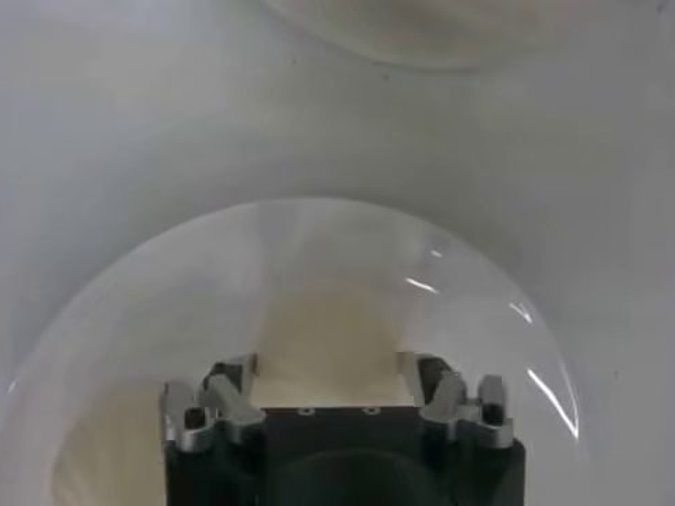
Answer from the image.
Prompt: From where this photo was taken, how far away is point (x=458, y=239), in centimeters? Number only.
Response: 24.2

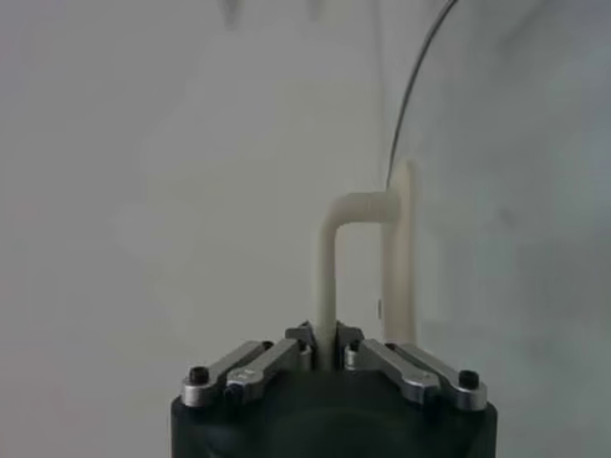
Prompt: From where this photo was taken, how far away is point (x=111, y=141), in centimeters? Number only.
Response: 50.2

